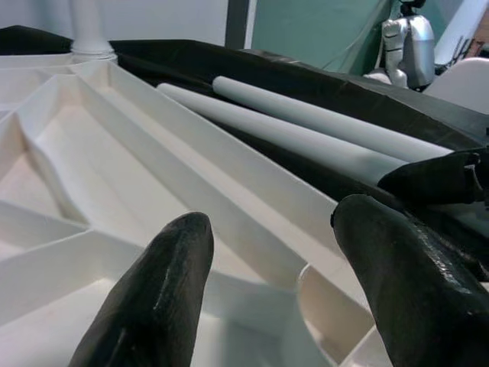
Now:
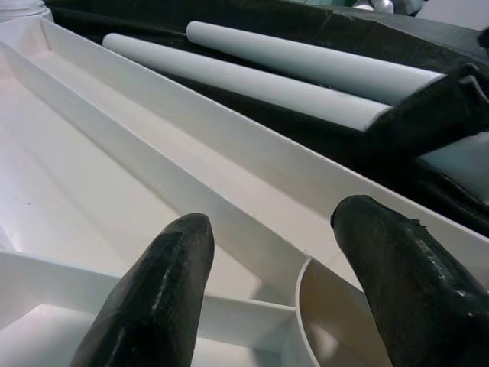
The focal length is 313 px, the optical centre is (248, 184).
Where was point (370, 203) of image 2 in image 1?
on the gripper
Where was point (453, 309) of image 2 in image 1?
on the gripper
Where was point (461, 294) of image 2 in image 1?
on the gripper
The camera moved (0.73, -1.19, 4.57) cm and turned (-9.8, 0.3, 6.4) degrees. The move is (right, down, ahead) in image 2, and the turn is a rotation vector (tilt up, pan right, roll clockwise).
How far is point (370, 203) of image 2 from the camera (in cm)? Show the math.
Same point in image 1: it moves with the camera, so can't triangulate
Depth ≈ 9.2 cm
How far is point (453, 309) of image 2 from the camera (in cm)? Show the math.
Same point in image 1: it moves with the camera, so can't triangulate
Depth ≈ 5.7 cm
